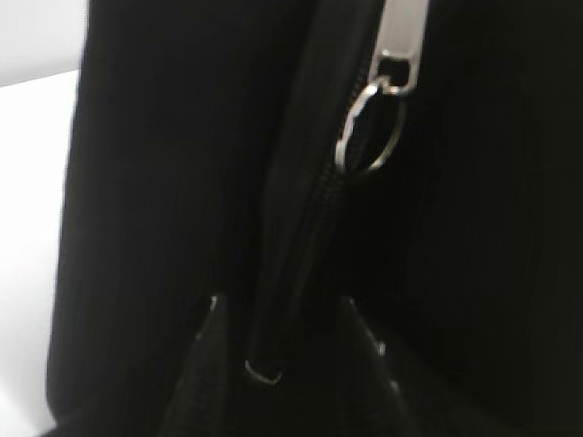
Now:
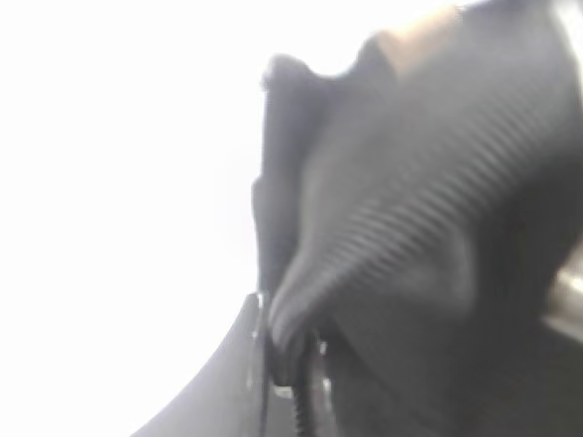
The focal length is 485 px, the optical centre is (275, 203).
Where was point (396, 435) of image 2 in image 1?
on the gripper
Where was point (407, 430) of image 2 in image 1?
on the gripper
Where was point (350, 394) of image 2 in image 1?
on the gripper
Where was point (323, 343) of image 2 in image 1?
on the gripper
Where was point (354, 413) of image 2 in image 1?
on the gripper
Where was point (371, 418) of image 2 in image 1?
on the gripper
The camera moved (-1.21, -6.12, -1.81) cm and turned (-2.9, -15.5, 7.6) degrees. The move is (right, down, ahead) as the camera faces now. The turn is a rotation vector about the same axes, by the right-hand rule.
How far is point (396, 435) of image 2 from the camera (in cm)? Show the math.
Same point in image 1: it moves with the camera, so can't triangulate
Depth by eye ≈ 6.5 cm
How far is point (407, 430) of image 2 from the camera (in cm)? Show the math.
Same point in image 1: it moves with the camera, so can't triangulate
Depth by eye ≈ 6.7 cm
